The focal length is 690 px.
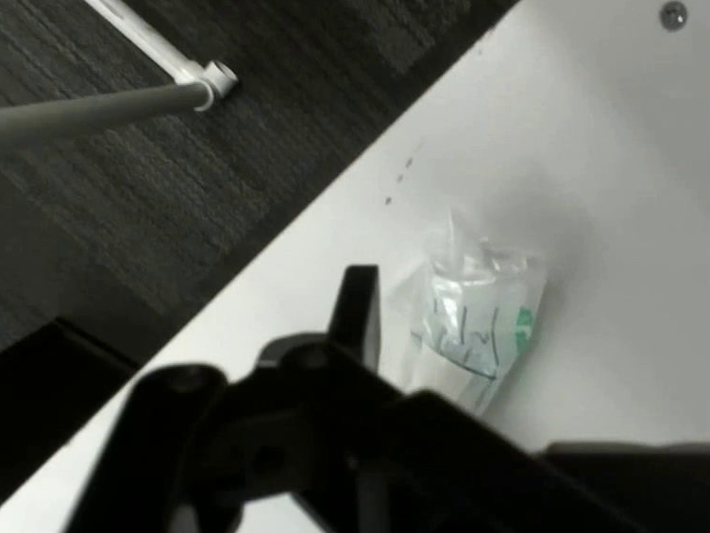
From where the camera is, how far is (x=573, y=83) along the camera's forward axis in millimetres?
207

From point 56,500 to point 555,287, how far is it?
0.611 feet

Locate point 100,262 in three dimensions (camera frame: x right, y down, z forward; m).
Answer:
(-0.368, -0.007, 1.068)

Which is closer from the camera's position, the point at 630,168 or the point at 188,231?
the point at 630,168

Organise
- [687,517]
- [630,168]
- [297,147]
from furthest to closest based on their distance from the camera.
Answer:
[297,147]
[630,168]
[687,517]

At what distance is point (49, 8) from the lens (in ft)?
3.362

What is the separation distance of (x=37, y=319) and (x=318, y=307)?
0.986 m

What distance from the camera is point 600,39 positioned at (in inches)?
8.01

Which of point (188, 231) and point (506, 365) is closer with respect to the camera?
point (506, 365)

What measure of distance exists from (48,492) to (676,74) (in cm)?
25.1

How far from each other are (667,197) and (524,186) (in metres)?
0.045

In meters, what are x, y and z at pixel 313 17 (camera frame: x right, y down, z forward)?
(-0.054, -0.341, 0.958)

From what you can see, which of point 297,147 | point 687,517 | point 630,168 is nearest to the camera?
point 687,517

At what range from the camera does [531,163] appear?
0.213 meters

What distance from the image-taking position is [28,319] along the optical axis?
1104 millimetres

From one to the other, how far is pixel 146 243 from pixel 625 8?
93.4cm

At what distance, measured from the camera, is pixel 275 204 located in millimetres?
1014

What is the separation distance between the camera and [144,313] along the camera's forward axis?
3.520 ft

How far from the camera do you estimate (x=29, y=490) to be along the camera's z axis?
256 mm

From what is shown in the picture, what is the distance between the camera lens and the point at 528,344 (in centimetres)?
22.4

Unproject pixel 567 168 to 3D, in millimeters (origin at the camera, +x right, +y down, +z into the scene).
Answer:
(67, -31, 212)

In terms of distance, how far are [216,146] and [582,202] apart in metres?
0.853

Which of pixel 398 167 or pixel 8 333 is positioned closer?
pixel 398 167
